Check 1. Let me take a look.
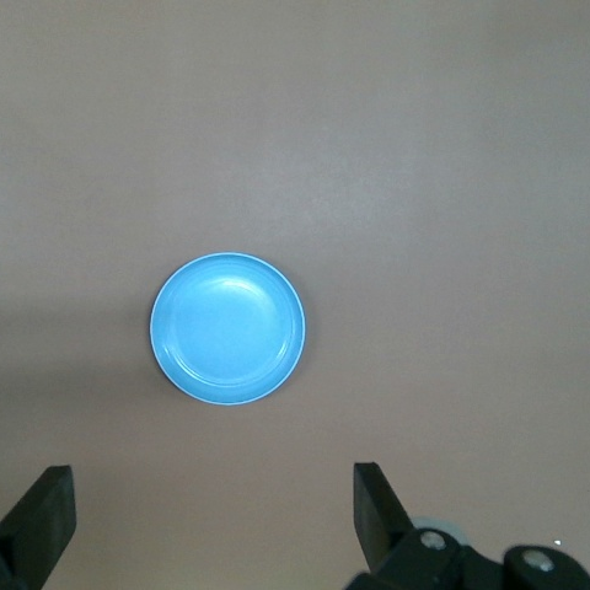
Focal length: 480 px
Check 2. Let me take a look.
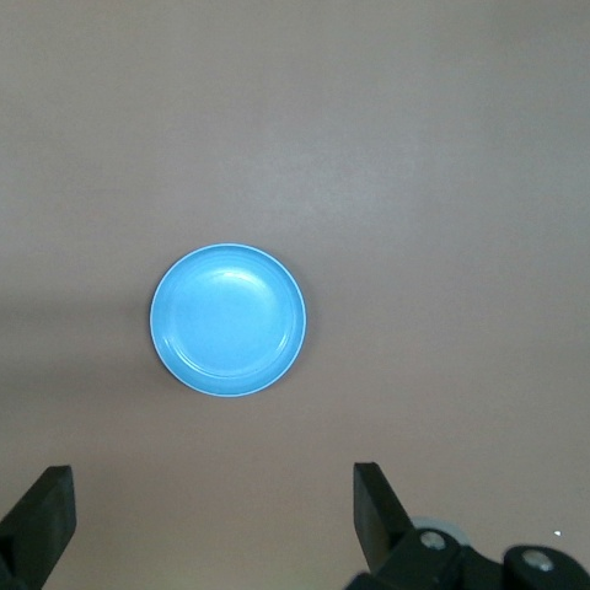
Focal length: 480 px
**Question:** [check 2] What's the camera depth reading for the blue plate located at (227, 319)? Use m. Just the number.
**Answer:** 0.622

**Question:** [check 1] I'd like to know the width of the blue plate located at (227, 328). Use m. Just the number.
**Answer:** 0.198

